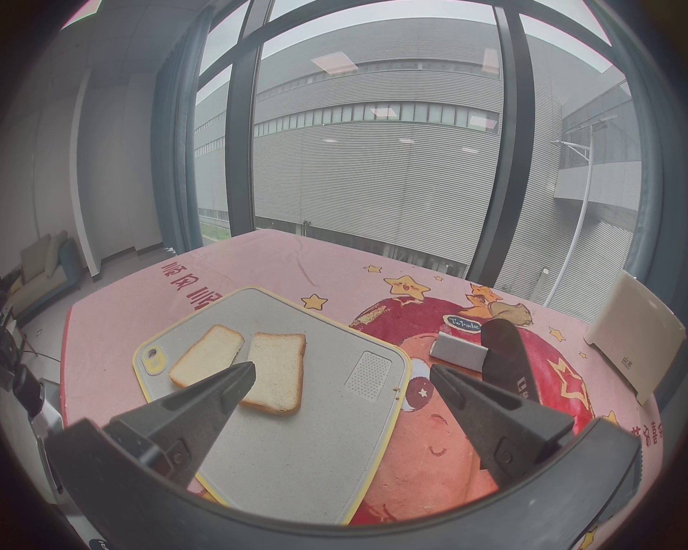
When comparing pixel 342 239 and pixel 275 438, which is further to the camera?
pixel 342 239

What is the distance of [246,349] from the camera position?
0.173 meters

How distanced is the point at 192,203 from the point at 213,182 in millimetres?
267

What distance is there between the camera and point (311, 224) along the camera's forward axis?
41.25 inches

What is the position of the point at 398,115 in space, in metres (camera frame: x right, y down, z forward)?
(0.233, -0.674, 0.614)

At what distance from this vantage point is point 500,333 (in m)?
0.153

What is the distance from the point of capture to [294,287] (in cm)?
29.5

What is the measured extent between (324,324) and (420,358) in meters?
0.118

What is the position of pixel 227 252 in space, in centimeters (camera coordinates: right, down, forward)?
(-27.8, -5.5, 40.3)

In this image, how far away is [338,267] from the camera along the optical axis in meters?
0.372

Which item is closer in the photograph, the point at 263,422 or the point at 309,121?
the point at 263,422

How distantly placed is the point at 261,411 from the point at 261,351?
0.056 m

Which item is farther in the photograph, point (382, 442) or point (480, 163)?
point (480, 163)

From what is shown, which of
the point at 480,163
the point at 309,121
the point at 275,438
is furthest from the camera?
the point at 309,121

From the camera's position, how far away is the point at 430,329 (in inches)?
9.04

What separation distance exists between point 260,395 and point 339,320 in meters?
0.131

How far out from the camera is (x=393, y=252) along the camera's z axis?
0.880 metres

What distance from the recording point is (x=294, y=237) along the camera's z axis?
1.735ft

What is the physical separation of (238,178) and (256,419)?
4.477 feet

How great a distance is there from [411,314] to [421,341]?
52 mm

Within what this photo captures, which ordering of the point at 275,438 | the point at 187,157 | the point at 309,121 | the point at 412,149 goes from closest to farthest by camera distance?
the point at 275,438
the point at 412,149
the point at 309,121
the point at 187,157

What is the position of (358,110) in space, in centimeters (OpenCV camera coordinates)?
(7.3, -75.4, 67.6)

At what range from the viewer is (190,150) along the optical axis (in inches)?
43.25
